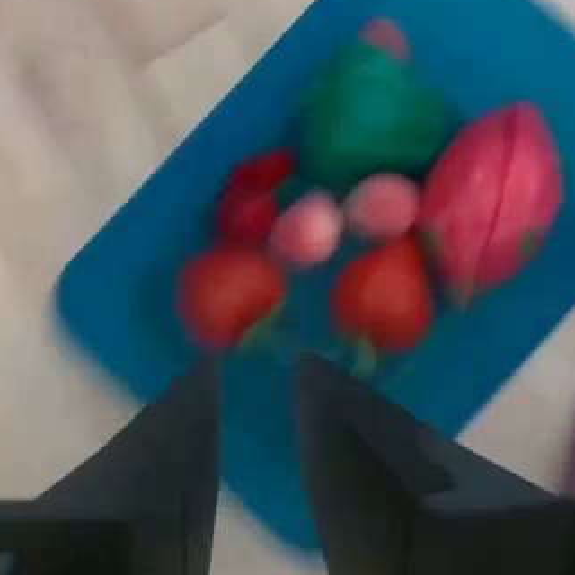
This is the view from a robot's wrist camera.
Query: To center the pink berry at pixel (x=383, y=196) on the gripper's axis, what sideways and vertical motion is required in millimetres? Leave out the unit. Positive means right and up.
Result: (56, 4)
Query: Please find the distance between the red berry at pixel (x=247, y=205) and the gripper's fingertips. I need it in millimetres. Leave out the unit.
Result: 127
